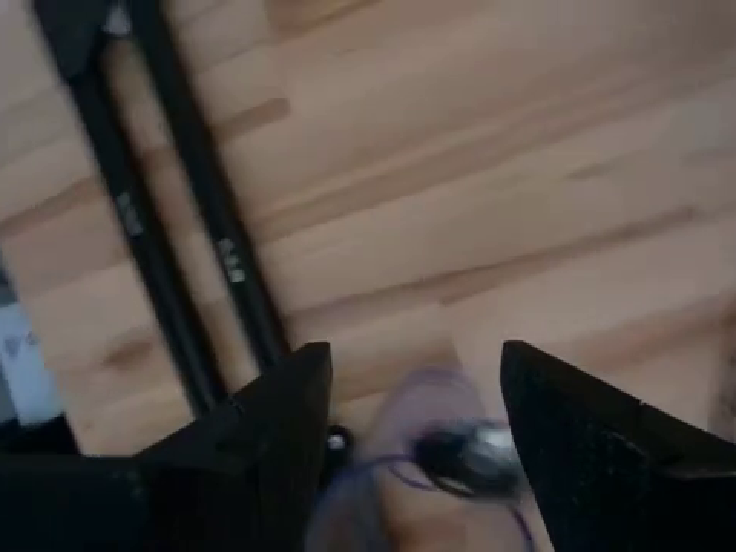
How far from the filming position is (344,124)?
30.6 cm

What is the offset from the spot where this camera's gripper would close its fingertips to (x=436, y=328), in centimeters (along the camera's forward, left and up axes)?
(20.4, -3.1, -1.3)

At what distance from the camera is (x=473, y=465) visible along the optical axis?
0.32 metres

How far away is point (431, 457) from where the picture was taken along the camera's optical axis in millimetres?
323

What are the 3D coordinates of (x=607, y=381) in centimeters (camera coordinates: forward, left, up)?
(29.7, -14.6, -6.4)

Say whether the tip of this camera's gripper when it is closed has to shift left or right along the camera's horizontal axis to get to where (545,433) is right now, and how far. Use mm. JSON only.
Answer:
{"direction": "right", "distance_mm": 18}

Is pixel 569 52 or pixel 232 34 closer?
pixel 569 52

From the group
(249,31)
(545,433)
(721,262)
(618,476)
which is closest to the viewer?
(618,476)

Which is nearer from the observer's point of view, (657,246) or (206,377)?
(657,246)

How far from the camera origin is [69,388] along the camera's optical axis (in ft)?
1.21

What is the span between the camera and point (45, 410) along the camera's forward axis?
1.10 m

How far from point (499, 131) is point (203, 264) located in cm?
20.7

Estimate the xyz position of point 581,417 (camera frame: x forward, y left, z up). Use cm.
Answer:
(7.2, -3.2, -2.1)

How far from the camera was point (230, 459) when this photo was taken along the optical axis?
0.191 ft

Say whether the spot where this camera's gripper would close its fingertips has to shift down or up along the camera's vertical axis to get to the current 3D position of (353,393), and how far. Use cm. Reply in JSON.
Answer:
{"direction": "down", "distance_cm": 5.8}

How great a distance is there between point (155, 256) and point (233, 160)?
8.0 centimetres

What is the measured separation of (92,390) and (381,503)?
0.739ft

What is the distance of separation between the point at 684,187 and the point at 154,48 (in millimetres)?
322

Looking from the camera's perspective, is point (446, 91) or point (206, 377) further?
point (206, 377)

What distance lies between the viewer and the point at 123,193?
31.9 cm

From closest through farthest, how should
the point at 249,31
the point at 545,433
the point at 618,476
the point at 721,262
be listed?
the point at 618,476 < the point at 545,433 < the point at 721,262 < the point at 249,31

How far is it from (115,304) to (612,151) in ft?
1.11

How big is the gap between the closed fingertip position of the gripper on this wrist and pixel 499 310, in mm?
207

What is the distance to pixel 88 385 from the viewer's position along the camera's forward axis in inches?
14.44

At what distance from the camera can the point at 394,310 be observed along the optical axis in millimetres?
316

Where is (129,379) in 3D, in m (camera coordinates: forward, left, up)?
(0.359, 0.172, -0.075)

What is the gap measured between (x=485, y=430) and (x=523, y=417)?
0.24m
